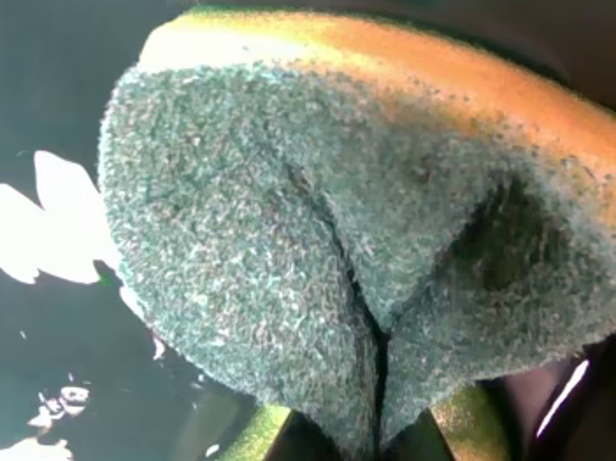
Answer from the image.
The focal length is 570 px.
The distance from the camera to the spot at pixel x=258, y=83 comes out to 6.4 centimetres.
The spot at pixel x=355, y=139 is at a depth of 6.4 centimetres.
The distance separating the spot at pixel x=365, y=141 and the spot at pixel x=258, y=83 is roughly 1.4 centimetres.
A string stretched from the spot at pixel x=355, y=139 to the spot at pixel x=574, y=279 would measure 3.0 centimetres.
The range from the camera to the spot at pixel x=523, y=109 is 6.1 centimetres.
